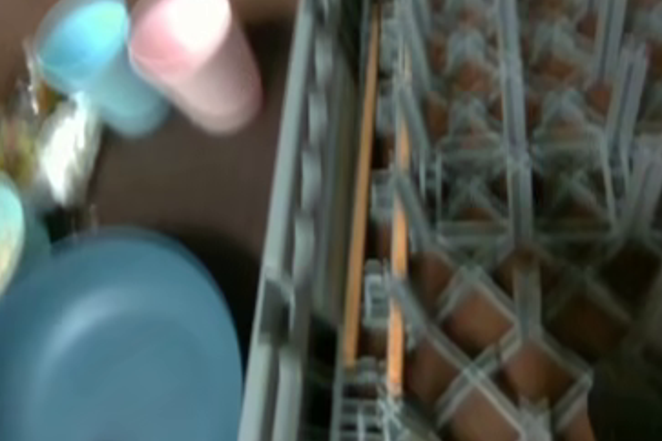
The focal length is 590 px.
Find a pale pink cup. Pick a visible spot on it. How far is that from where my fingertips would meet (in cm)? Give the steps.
Where the fingertips would meet: at (288, 400), depth ≈ 9.5 cm
Pale pink cup: at (188, 31), depth ≈ 41.9 cm
Forward = object depth - fingertip depth = 41.9 - 9.5 = 32.4 cm
Right of the fingertips ≈ -7.1 cm
Down from the fingertips ≈ -14.2 cm
Distance = sqrt(forward^2 + right^2 + down^2) = sqrt(32.4^2 + (-7.1)^2 + (-14.2)^2) = 36.1 cm
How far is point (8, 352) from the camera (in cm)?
38.0
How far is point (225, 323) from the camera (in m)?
0.323
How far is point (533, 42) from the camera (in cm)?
37.6
